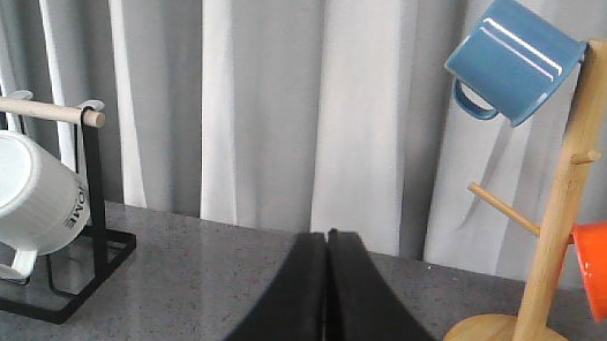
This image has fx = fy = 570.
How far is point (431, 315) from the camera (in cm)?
54.9
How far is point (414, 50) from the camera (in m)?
0.57
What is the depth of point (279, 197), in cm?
68.1
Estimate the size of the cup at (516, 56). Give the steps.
True span ≈ 8.9 cm
Edges: (471, 114), (544, 21)
Span in pixels = √((544 − 471)² + (114 − 21)²) = 118 px
